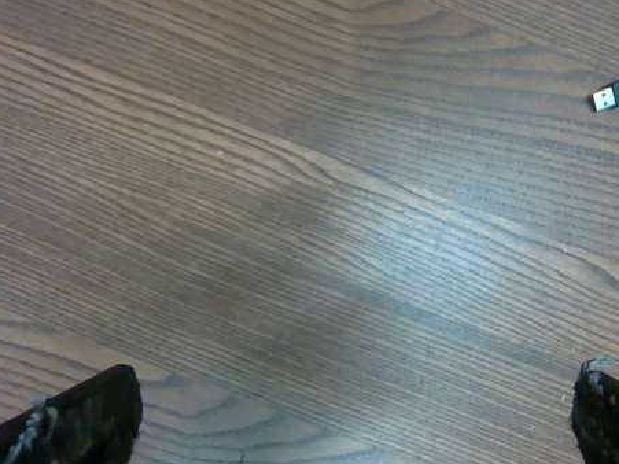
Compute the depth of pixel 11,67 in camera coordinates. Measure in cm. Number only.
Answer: 30.4
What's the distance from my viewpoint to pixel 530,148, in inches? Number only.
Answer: 11.0
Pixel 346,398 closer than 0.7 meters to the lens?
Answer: Yes
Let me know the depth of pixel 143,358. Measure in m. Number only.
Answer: 0.287
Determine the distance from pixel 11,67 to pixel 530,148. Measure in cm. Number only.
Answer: 33.7
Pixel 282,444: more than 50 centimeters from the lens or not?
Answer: No
